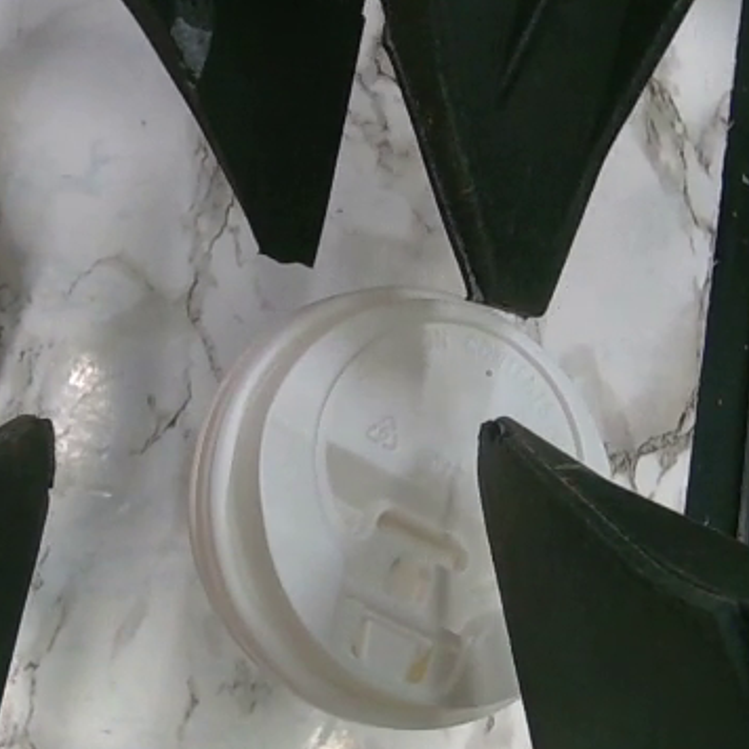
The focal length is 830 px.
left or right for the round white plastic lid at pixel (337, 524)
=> Right
